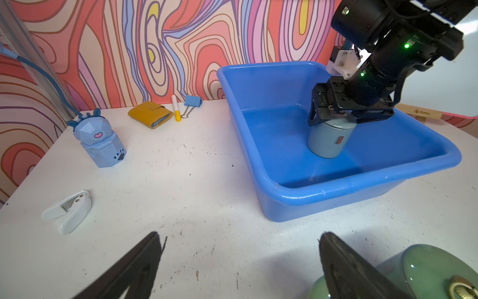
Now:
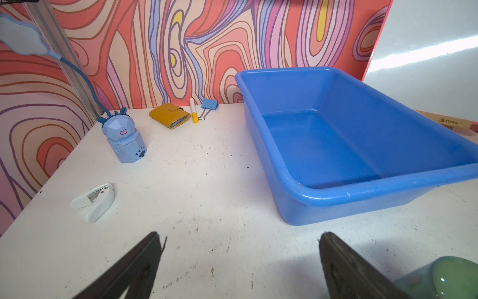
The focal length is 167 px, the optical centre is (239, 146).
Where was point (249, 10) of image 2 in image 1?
[229, 2]
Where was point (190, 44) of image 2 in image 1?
[168, 38]
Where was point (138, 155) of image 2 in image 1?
[117, 158]
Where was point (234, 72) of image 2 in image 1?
[217, 68]
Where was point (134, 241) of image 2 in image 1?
[114, 250]
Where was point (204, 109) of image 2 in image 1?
[187, 106]
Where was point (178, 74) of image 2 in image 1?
[157, 70]
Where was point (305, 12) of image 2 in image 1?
[287, 4]
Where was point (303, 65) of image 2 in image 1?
[287, 59]
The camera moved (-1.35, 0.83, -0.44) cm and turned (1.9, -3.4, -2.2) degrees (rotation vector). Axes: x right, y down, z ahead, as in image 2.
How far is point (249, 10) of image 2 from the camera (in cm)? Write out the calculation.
Match in image 1: (229, 2)
Lens distortion: small, but non-square pixels can throw off triangulation
Estimated depth ≈ 48.0 cm
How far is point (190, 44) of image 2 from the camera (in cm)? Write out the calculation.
Match in image 1: (168, 38)
Lens distortion: small, but non-square pixels can throw off triangulation
Estimated depth ≈ 50.3 cm
